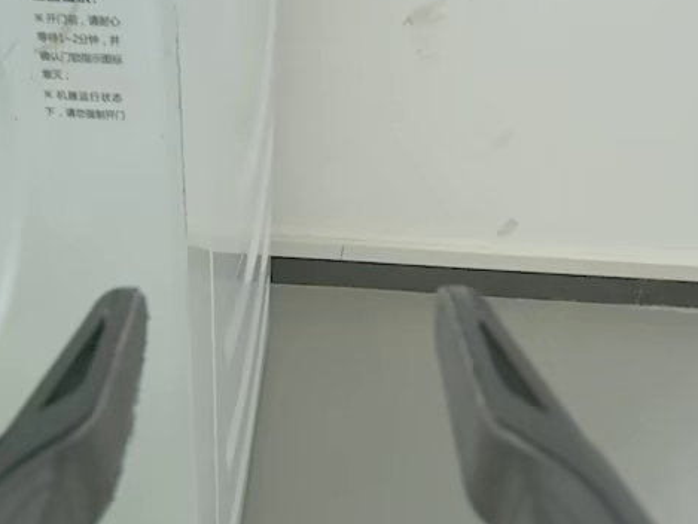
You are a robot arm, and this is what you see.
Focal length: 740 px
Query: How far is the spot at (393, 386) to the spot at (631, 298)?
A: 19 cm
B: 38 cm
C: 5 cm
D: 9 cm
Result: B
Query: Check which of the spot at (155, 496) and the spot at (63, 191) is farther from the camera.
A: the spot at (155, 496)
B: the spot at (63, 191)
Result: A
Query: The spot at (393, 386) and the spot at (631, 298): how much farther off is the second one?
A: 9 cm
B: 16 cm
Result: B
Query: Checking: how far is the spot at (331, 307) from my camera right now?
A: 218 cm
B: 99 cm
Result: B
